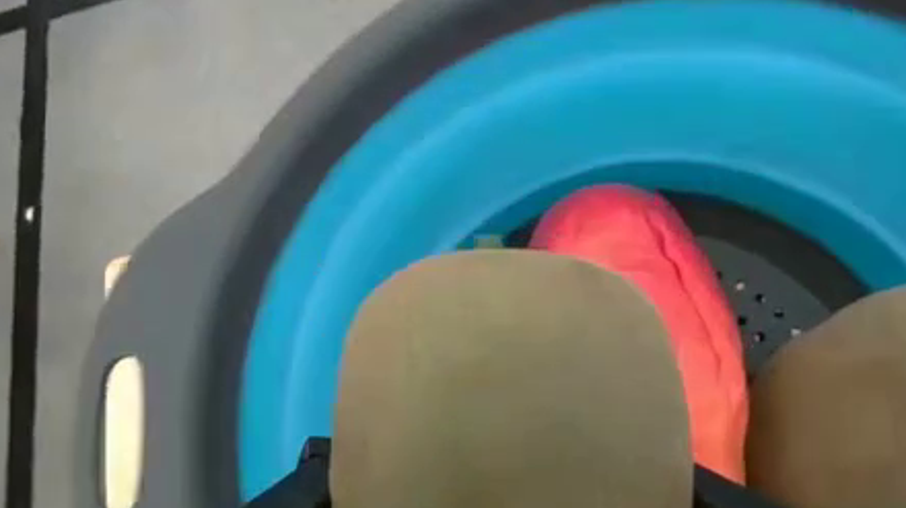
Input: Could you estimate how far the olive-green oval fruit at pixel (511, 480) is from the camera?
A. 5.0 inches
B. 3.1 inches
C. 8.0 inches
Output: B.
